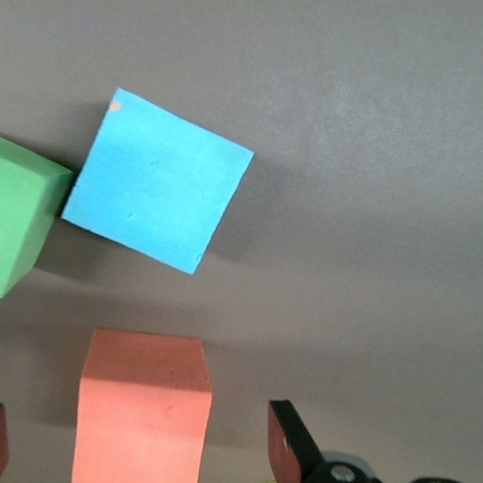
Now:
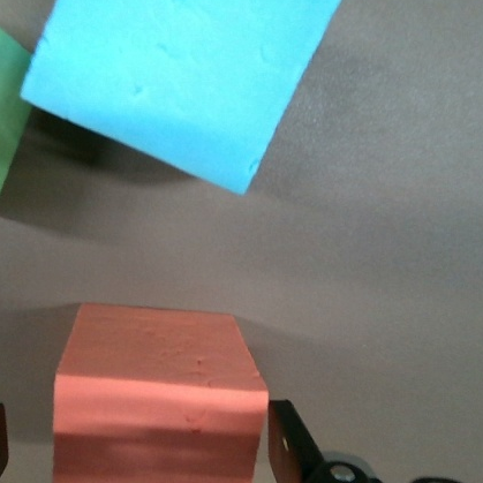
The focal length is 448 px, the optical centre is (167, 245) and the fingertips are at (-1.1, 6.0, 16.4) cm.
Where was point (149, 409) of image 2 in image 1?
[139, 402]
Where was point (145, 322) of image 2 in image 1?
[138, 343]
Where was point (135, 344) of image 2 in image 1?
[131, 358]
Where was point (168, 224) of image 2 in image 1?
[154, 277]
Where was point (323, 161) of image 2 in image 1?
[262, 235]
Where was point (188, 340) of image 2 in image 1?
[166, 357]
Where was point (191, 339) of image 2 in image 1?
[168, 356]
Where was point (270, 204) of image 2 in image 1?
[224, 264]
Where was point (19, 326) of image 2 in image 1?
[54, 342]
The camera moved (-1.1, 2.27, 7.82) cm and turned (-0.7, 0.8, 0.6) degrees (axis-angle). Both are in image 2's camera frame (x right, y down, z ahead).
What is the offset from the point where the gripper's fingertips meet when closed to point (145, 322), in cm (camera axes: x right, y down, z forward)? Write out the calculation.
Match in image 1: (138, 343)
Lens distortion: small, but there's too little parallax to triangulate reliably
Depth by eye ~ 16.8 cm
Right of the camera = (x - centre x) * depth / focal length = (145 - 167) * 16.8 / 448 = -0.8 cm
Down from the camera = (y - centre y) * depth / focal length = (322 - 245) * 16.8 / 448 = 2.9 cm
From the fingertips = (right, down, depth) - fingertips = (-0.8, 2.9, 16.8) - (-1.1, 6.0, 16.4) = (0.3, -3.1, 0.4) cm
Between the fingers? no
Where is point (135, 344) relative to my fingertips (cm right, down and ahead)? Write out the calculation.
Match in image 1: (131, 358)
Lens distortion: small, but there's too little parallax to triangulate reliably
Depth by eye ~ 14.9 cm
Right of the camera = (x - centre x) * depth / focal length = (135 - 167) * 14.9 / 448 = -1.1 cm
Down from the camera = (y - centre y) * depth / focal length = (344 - 245) * 14.9 / 448 = 3.3 cm
From the fingertips = (right, down, depth) - fingertips = (-1.1, 3.3, 14.9) - (-1.1, 6.0, 16.4) = (0.0, -2.7, -1.5) cm
Between the fingers? no
